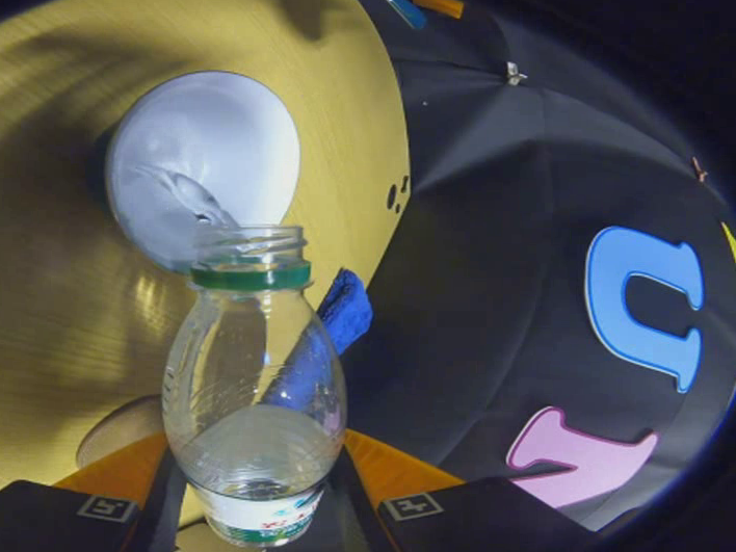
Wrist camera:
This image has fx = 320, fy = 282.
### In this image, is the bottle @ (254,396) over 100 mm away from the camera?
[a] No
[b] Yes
a

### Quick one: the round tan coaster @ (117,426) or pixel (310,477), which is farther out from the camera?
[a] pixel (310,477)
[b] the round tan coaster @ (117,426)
b

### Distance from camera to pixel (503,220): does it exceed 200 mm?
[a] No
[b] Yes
b

